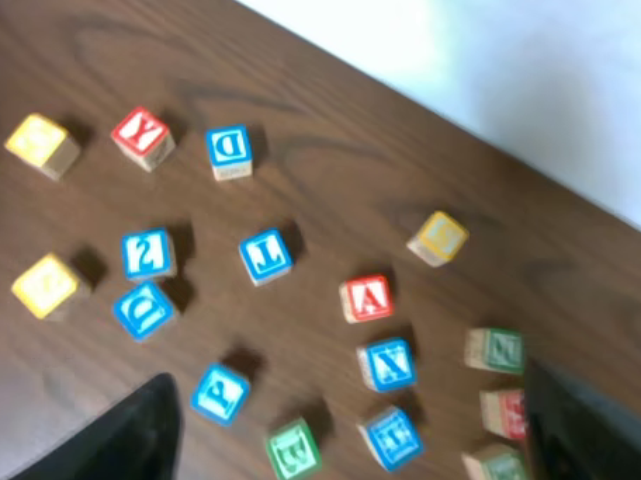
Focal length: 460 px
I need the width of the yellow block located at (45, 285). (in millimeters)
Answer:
I'd estimate 35 mm.
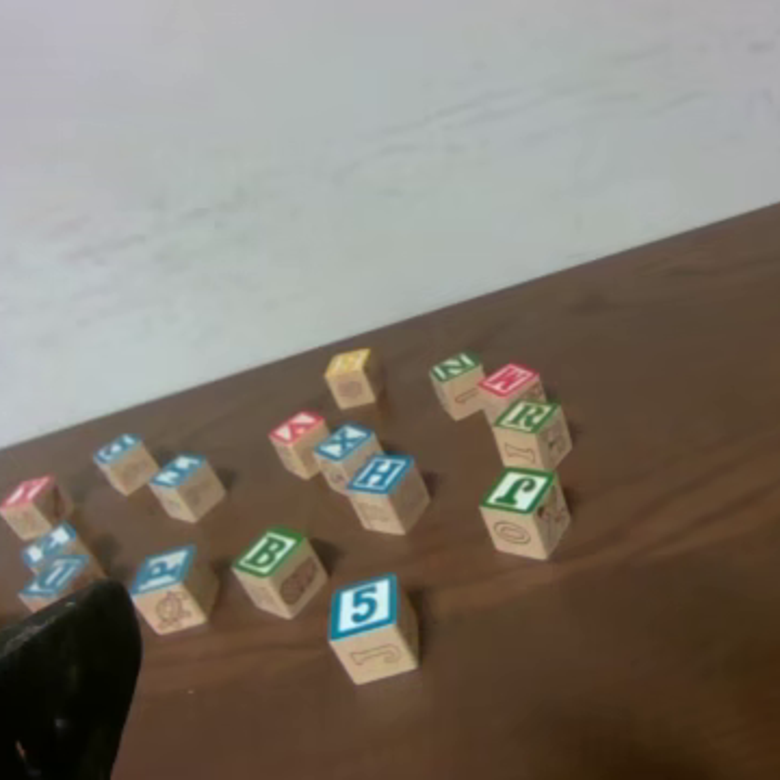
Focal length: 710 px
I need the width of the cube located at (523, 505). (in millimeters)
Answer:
I'd estimate 41 mm.
